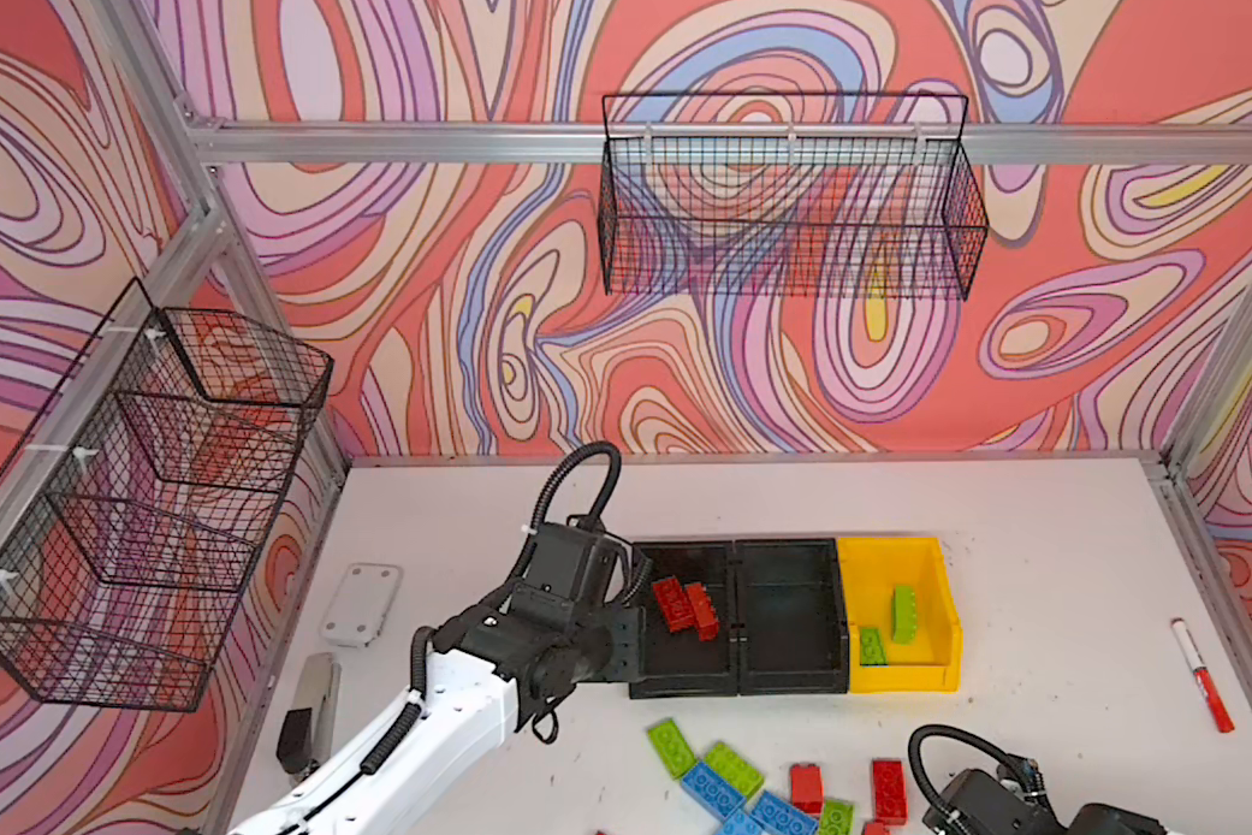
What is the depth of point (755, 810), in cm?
89.8
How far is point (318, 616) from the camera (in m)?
1.060
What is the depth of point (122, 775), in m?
0.828
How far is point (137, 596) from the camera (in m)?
0.764
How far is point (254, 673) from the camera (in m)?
1.062
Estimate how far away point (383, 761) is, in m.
0.488
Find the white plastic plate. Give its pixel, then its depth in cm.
(366, 596), 107.3 cm
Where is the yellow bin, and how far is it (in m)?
(871, 581), 1.112 m
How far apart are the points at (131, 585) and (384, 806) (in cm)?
45.5
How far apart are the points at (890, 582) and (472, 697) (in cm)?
67.1
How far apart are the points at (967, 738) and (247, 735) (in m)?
0.807
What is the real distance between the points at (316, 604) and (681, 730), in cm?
49.3
